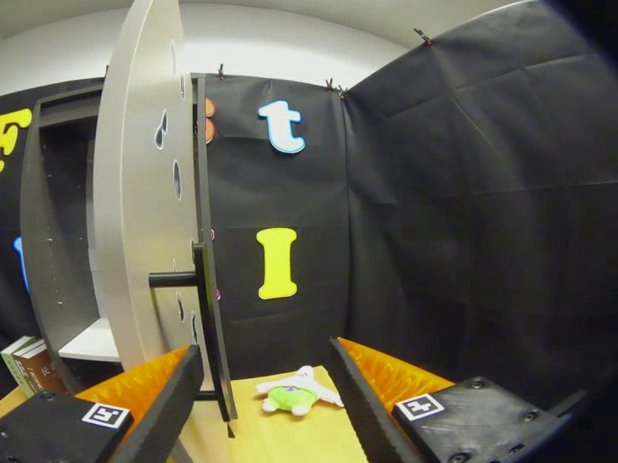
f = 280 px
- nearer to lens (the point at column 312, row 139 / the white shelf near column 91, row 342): the white shelf near column 91, row 342
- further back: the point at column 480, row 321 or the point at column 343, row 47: the point at column 343, row 47
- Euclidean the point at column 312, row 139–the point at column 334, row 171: 17.7 cm
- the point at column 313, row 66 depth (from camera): 114.4 cm
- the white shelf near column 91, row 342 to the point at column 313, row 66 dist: 150.7 cm
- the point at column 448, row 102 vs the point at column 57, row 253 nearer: the point at column 57, row 253
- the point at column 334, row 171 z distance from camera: 112.3 cm
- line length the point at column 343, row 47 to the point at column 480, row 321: 162.1 cm
